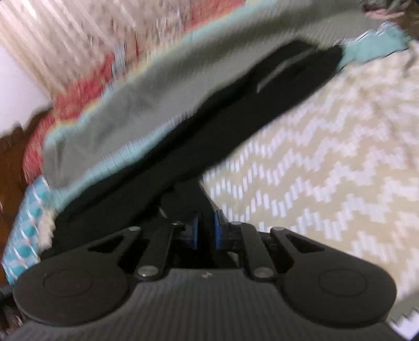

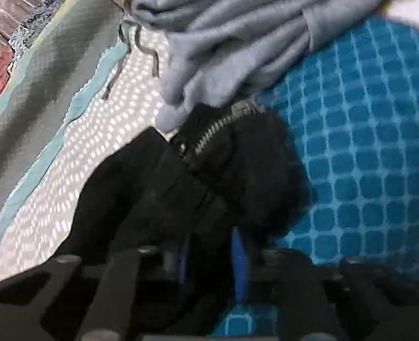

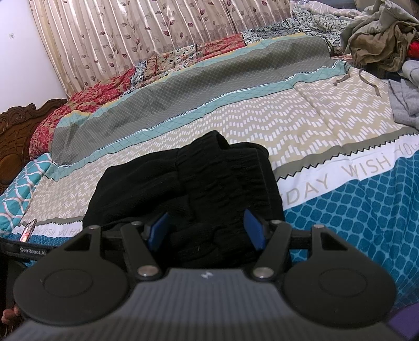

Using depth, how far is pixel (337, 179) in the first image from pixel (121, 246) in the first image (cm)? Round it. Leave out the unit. 17
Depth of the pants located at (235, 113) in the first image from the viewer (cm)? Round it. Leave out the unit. 27
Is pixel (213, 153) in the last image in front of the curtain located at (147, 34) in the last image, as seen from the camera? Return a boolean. true
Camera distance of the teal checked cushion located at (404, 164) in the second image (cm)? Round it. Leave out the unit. 14
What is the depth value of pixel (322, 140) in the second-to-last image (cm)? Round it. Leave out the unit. 16
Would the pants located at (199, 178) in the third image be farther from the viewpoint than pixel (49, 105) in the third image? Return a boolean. false
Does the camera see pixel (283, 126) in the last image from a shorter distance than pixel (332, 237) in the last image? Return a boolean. false
